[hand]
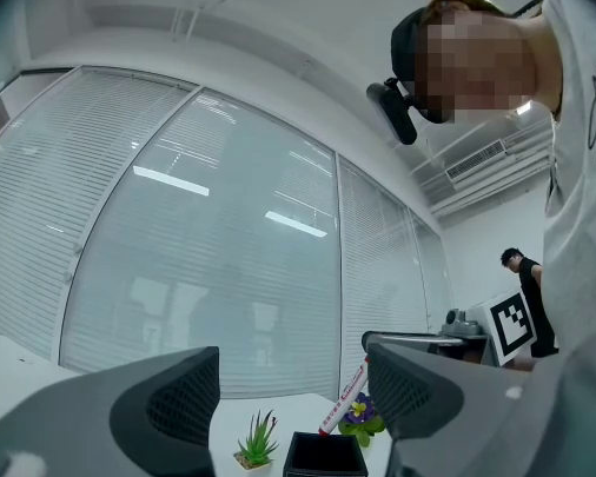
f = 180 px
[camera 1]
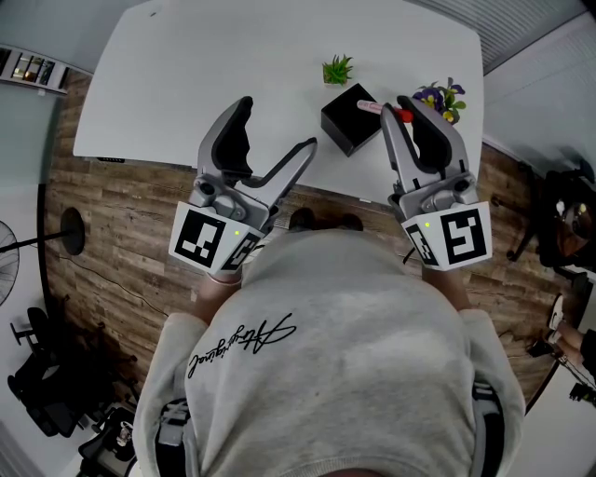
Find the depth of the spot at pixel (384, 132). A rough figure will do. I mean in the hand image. 2.2 m
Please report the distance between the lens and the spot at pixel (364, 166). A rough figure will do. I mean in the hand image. 1.6 m
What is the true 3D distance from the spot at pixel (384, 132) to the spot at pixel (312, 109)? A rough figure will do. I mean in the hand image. 1.3 m
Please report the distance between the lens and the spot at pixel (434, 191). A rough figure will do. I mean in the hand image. 2.6 m
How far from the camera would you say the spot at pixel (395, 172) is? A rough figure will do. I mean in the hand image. 2.0 m
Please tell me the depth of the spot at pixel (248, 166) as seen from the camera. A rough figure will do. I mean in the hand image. 0.9 m
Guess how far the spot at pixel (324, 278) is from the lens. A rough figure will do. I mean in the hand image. 0.8 m
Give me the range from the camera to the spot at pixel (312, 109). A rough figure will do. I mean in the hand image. 1.5 m
